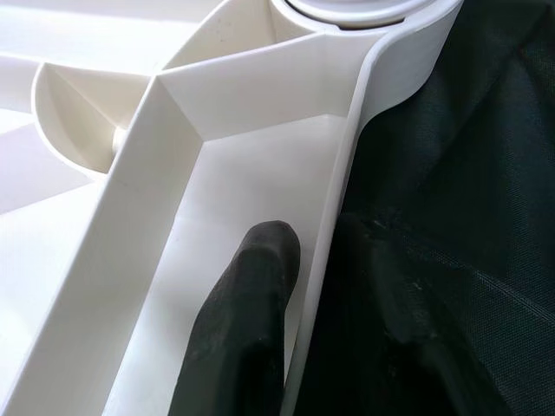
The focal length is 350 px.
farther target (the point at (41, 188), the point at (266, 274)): the point at (41, 188)
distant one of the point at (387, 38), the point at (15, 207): the point at (15, 207)
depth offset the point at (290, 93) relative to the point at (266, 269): 0.045m
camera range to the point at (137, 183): 0.106m
